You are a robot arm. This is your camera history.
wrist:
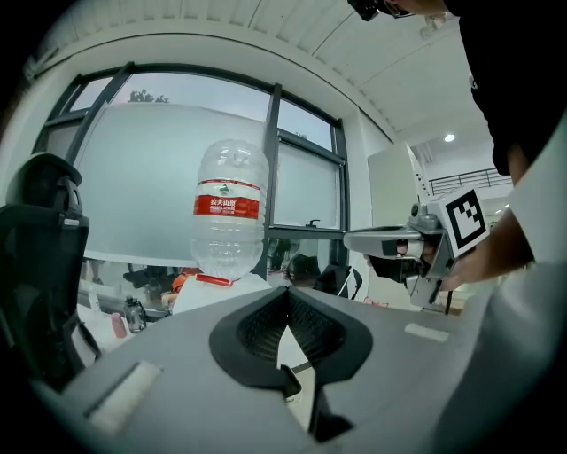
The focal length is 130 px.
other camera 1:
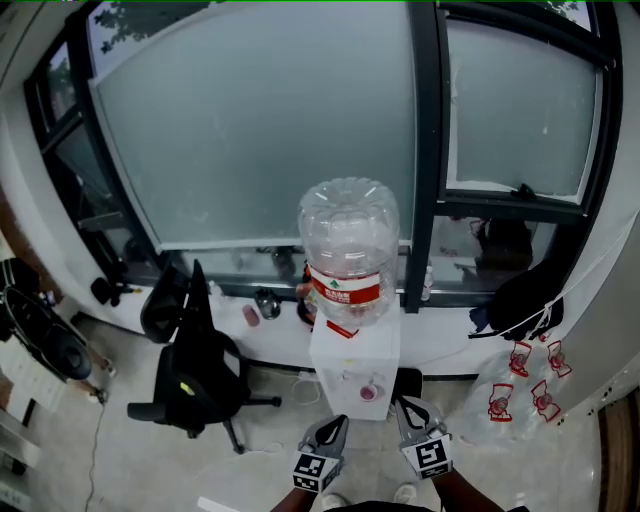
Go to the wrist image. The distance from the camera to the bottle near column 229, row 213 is 327 mm.
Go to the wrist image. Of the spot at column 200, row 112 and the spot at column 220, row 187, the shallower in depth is the spot at column 220, row 187.
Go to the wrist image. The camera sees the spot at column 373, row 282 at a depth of 1048 mm.
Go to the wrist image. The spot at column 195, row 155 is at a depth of 756 mm.
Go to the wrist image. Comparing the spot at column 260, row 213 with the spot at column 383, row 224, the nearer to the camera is the spot at column 260, row 213.
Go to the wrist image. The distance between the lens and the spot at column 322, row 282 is 992 mm.
